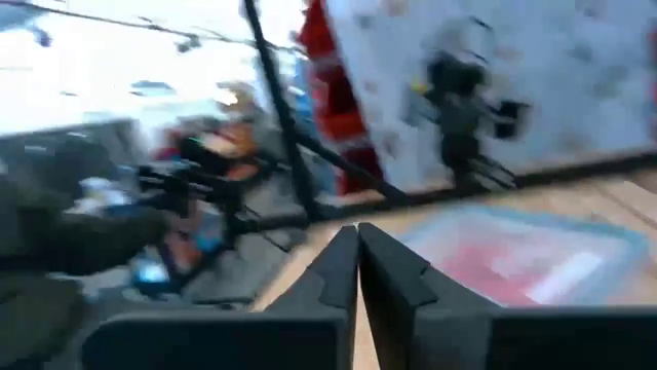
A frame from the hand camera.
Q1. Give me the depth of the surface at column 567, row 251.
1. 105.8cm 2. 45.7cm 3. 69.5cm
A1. 2

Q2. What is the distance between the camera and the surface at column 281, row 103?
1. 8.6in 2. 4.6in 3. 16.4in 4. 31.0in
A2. 4

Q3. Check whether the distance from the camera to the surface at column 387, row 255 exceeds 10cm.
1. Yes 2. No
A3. 2

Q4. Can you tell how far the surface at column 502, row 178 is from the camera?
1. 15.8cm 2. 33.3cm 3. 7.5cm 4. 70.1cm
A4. 4

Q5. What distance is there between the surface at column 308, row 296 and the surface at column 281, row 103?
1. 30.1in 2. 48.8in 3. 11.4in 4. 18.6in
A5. 1

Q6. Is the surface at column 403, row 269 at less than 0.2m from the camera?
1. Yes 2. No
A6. 1

